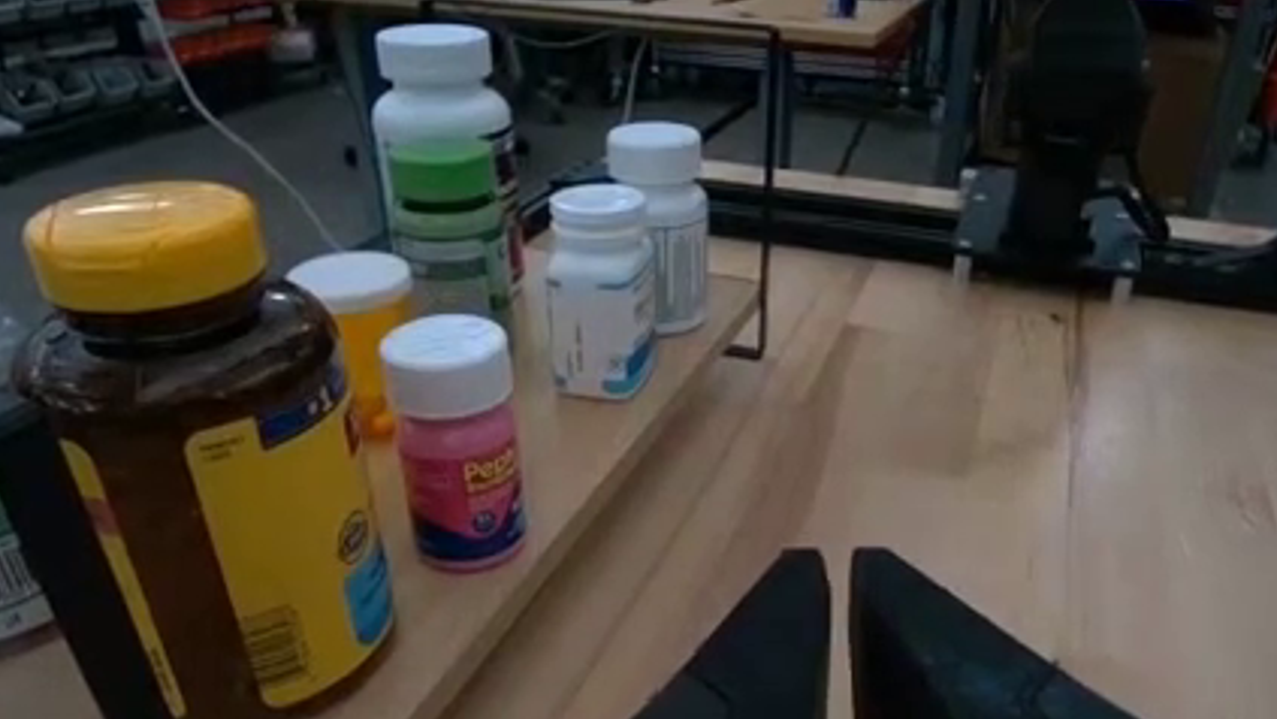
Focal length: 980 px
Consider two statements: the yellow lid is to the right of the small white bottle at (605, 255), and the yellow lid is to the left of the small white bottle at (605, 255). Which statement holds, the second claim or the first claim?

the second claim

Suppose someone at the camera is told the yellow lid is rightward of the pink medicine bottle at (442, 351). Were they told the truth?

no

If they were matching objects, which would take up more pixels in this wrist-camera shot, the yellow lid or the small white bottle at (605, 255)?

the yellow lid

